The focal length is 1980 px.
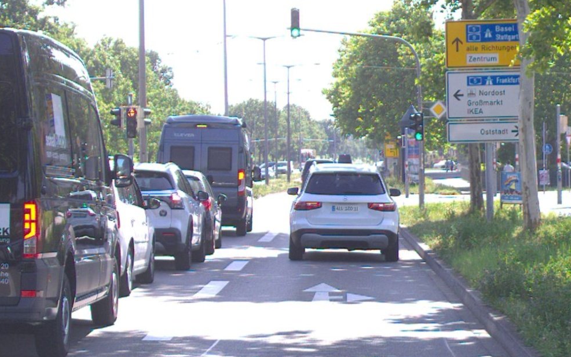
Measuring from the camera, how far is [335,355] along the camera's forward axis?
1626 centimetres

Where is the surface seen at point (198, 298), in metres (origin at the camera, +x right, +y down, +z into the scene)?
(-0.99, 1.37, 22.86)

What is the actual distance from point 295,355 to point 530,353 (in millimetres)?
1913

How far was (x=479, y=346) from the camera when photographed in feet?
56.2

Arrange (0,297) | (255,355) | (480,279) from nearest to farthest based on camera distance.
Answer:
(0,297) < (255,355) < (480,279)

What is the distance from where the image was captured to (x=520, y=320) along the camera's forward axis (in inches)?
704

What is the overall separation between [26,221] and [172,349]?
2.57 metres

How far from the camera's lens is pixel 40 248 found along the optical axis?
14.3 metres

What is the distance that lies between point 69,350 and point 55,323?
2.48 feet

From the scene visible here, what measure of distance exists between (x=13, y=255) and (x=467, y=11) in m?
38.7

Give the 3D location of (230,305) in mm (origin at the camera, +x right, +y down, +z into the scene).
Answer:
(-594, 1368, 21561)

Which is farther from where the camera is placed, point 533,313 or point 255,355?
point 533,313

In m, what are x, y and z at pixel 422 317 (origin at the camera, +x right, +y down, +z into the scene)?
(1.42, 1.43, 20.52)

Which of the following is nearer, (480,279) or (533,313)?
(533,313)

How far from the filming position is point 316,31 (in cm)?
5587

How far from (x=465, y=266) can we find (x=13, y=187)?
1412 centimetres

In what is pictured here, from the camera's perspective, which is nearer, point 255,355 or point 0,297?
point 0,297

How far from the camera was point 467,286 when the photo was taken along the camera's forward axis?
2550cm

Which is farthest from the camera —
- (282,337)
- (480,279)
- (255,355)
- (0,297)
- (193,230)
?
(193,230)

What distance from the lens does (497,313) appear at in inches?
770

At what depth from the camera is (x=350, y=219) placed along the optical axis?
32.0 metres

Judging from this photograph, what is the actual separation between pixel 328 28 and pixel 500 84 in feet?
32.9

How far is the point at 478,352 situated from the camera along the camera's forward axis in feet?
54.4
